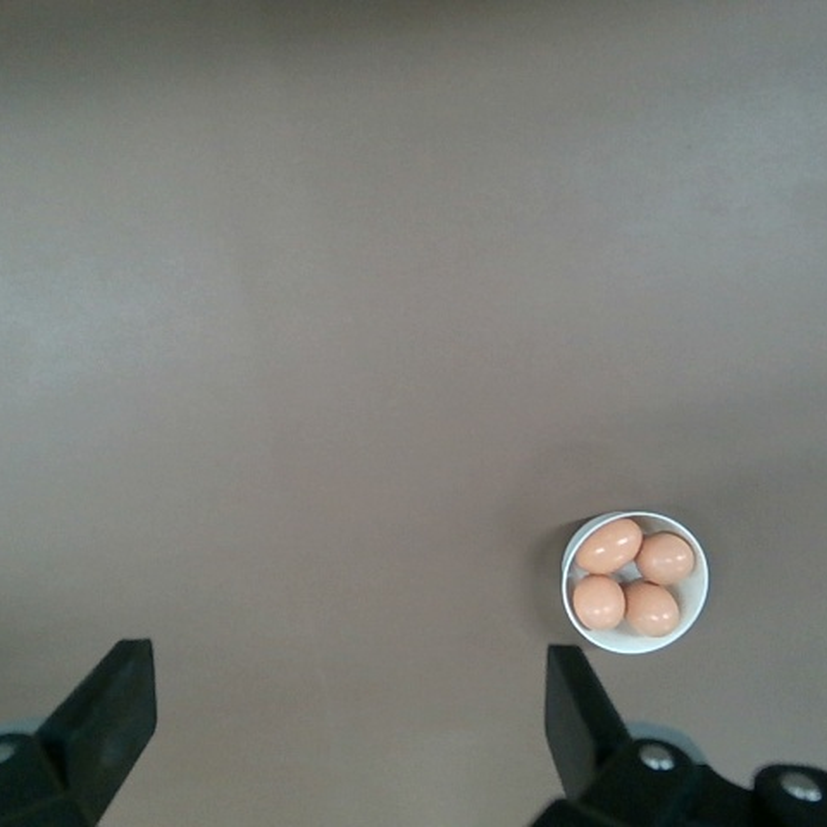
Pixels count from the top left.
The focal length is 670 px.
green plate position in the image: Green plate not found.
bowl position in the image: x=638, y=583
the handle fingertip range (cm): Can't see any handle.
